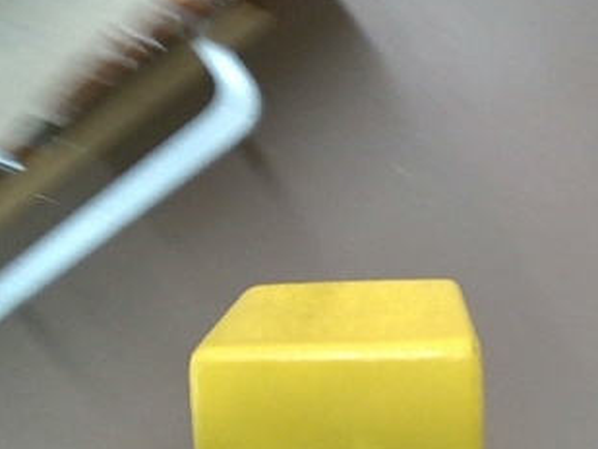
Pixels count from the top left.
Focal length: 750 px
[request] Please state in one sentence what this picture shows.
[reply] The picture shows a yellow block with rounded edges at the bottom of the frame, with a blurred, pale, bent bar and part of a brownish object at the upper left, against a plain grey-brown surface.
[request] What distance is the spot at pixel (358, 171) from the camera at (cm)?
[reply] Approximately 44.5 cm.
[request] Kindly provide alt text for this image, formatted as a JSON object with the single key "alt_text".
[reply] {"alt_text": "A yellow block in front of a grey-brown surface, with a blurred pale bar at the upper left"}
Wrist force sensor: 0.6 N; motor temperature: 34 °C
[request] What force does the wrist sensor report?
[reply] The wrist force sensor reports 0.6 N.
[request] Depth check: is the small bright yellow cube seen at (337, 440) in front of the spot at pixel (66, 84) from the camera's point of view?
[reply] Yes.
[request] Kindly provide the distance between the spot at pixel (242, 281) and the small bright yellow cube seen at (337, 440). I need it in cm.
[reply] Approximately 33.7 cm.
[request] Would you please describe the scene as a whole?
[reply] A bright yellow block with rounded edges stands out at the bottom of the view against a plain grey-brown surface. At the upper left, a pale, bent bar extends alongside a partly visible object in beige and brown tones. The upper left area is blurred, whereas the block appears comparatively clear.
